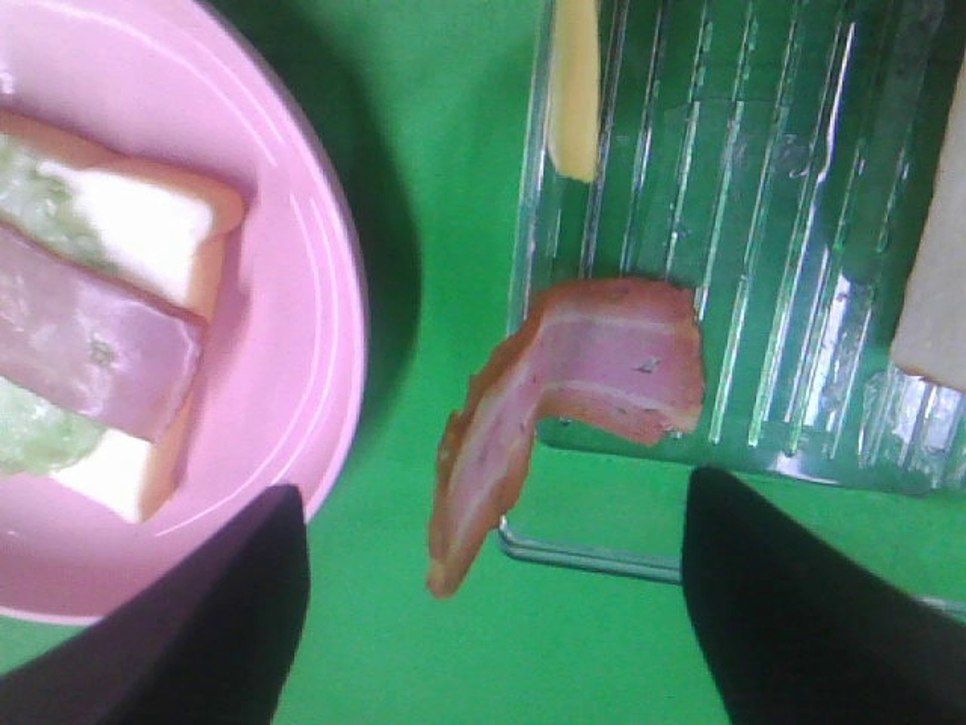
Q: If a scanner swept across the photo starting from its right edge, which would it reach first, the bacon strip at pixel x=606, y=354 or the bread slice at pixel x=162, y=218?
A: the bacon strip
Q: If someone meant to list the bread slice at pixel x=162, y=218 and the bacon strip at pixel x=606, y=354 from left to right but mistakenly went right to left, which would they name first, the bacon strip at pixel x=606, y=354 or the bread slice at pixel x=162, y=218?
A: the bacon strip
